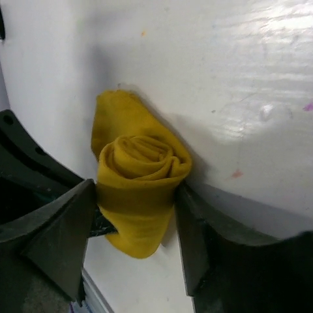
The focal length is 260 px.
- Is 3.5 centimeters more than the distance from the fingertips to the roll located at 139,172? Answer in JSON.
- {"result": true}
